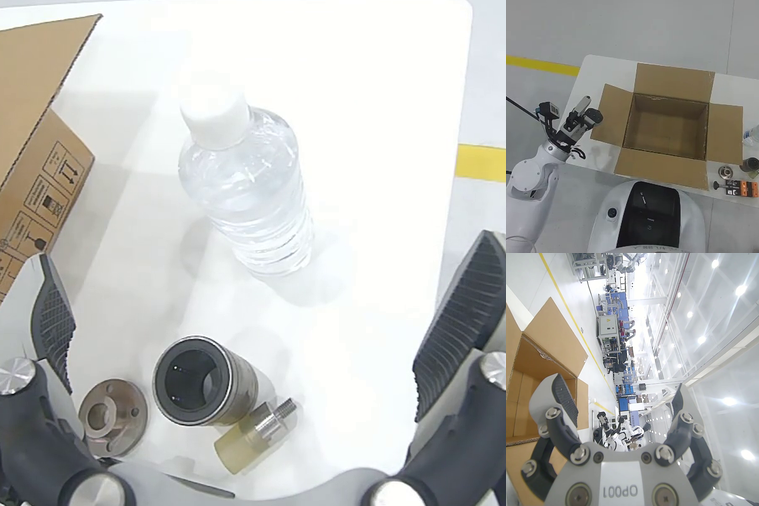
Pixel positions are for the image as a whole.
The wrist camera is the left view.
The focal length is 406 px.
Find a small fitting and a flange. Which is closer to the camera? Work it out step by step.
Small fitting: pixel (260, 430), depth ≈ 25.7 cm
Flange: pixel (112, 412), depth ≈ 28.7 cm
Comparison: 25.7 < 28.7
Answer: small fitting
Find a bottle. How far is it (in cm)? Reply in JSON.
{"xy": [246, 191], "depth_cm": 20.8}
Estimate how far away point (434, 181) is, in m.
0.325
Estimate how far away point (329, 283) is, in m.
0.310
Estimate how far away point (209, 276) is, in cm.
33.7
